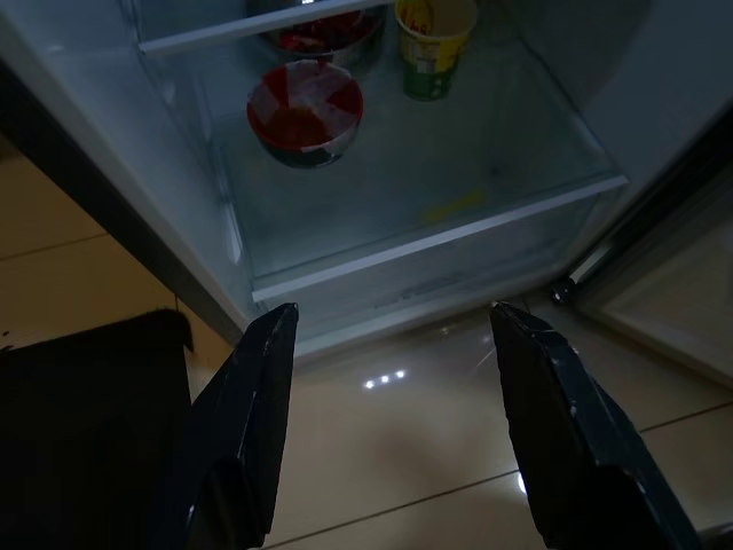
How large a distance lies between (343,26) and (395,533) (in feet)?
2.28

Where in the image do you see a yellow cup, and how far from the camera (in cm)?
(432, 40), 48.0 cm

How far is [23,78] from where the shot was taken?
0.19 meters

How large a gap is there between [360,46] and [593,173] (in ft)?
1.04

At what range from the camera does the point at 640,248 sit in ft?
1.86

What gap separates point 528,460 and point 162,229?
29.0 cm

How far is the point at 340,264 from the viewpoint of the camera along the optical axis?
0.50 meters

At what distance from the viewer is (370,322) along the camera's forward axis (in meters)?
0.69

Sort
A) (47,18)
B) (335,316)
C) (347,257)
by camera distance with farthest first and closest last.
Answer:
(335,316), (347,257), (47,18)

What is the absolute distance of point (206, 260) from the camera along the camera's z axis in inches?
15.24

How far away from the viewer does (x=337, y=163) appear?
576mm

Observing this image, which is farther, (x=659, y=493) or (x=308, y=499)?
(x=308, y=499)

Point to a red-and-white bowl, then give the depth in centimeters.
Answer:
[305, 109], 52.9 centimeters

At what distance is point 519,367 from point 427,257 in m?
0.45

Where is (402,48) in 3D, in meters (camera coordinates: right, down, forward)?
(0.032, -0.246, 0.510)

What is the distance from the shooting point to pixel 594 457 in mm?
66

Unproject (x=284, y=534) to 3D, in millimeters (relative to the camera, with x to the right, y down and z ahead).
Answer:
(-130, 384, 668)

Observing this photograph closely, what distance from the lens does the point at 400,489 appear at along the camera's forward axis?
688 millimetres
